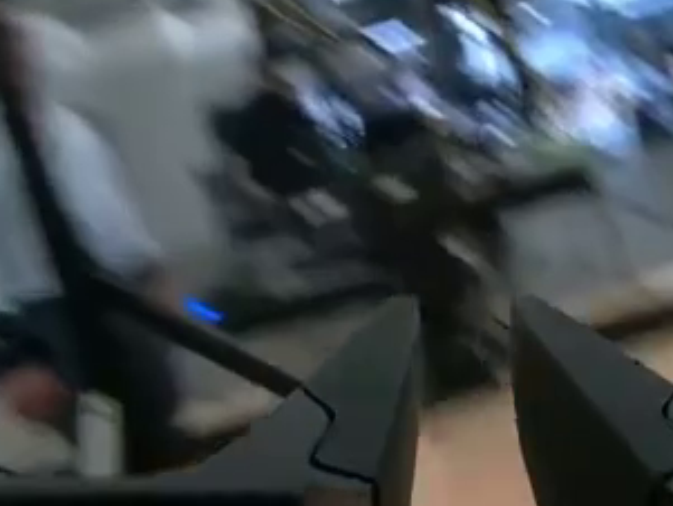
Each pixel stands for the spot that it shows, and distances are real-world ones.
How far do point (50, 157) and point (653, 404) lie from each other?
800mm

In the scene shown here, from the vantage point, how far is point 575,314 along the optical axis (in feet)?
2.854

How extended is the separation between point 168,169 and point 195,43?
747mm

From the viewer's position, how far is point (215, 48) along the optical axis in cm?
424.5

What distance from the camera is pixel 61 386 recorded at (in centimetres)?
84.0

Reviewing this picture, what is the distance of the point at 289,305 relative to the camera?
1.256 metres

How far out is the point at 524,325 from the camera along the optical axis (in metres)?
0.100

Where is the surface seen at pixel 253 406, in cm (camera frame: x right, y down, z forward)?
(-9.9, 18.6, 92.1)

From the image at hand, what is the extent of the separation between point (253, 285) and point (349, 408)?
4.132ft

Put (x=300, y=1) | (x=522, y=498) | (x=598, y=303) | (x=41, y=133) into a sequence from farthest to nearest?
(x=300, y=1)
(x=598, y=303)
(x=41, y=133)
(x=522, y=498)

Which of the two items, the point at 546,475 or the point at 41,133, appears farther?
the point at 41,133

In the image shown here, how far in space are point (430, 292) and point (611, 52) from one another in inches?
161.01

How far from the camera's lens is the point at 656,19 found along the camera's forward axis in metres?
4.219

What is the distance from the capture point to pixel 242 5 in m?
4.208

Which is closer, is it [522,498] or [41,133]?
[522,498]

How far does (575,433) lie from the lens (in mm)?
81

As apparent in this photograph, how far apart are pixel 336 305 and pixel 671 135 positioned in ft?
12.639

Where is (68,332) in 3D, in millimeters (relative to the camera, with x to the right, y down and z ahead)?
(-280, 82, 803)

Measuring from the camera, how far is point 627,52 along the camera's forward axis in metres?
4.289

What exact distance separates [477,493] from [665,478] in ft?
1.887

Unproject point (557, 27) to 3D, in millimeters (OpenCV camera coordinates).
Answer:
(1369, -1387, 4290)

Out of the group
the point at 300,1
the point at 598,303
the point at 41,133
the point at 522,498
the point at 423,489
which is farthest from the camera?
the point at 300,1

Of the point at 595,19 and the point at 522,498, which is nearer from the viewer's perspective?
the point at 522,498
